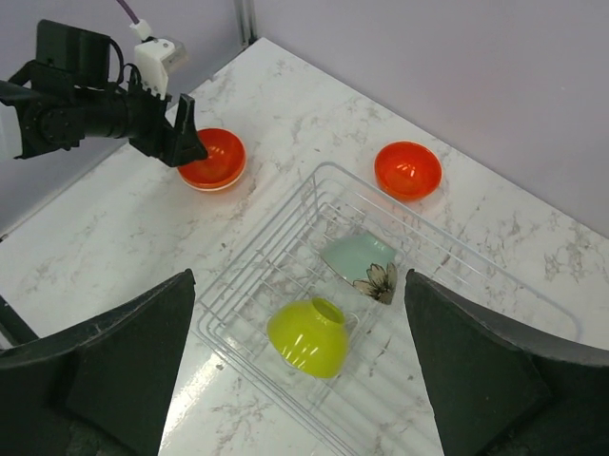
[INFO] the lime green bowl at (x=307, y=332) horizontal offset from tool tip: Right: 0.8 centimeters
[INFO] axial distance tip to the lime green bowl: 11.0 centimeters
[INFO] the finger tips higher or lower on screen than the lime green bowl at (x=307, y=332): Higher
